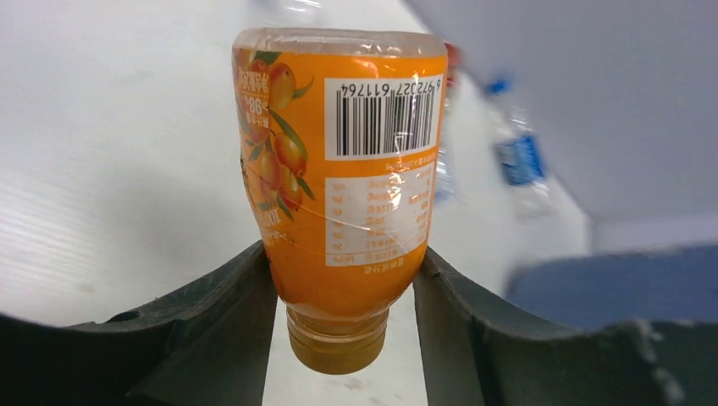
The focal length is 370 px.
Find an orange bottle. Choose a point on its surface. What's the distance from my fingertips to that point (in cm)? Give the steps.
Where the fingertips would meet: at (344, 249), depth ≈ 14.9 cm
Orange bottle: at (339, 89), depth ≈ 8.2 cm
Ahead = object depth - fingertip depth = 8.2 - 14.9 = -6.7 cm
Right of the fingertips ≈ 0.1 cm
Down from the fingertips ≈ -4.3 cm
Total distance = √(ahead² + right² + down²) = √((-6.7)² + 0.1² + (-4.3)²) = 8.0 cm
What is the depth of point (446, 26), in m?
0.53
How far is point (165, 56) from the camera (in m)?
0.28
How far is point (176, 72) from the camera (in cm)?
28.1
